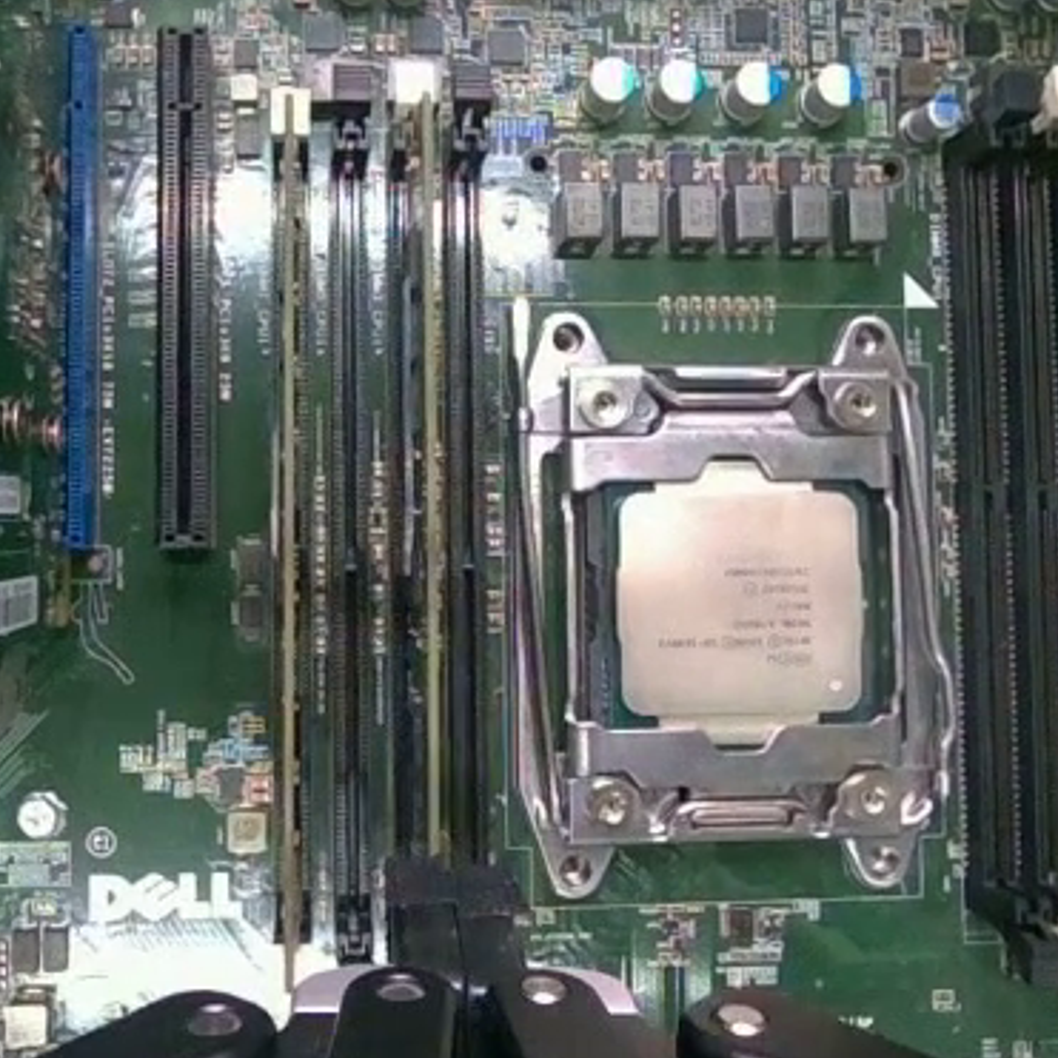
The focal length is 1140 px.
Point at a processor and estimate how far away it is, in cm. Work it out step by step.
Pixel: (748, 605)
Opposite edges: (741, 463), (741, 740)
Size in the image = 740 - 463 = 277 px
True size ≈ 4.8 cm
Distance from the camera = focal length × true size / size in the image = 1140 × 4.8 / 277 = 19.8 cm
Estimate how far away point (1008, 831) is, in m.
0.200
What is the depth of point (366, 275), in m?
0.201
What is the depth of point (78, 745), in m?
0.196
